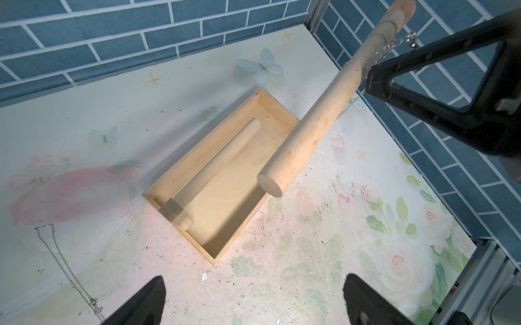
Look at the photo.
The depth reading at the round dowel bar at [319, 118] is four inches.
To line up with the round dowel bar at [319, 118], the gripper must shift right.
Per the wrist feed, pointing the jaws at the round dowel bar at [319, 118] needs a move up.
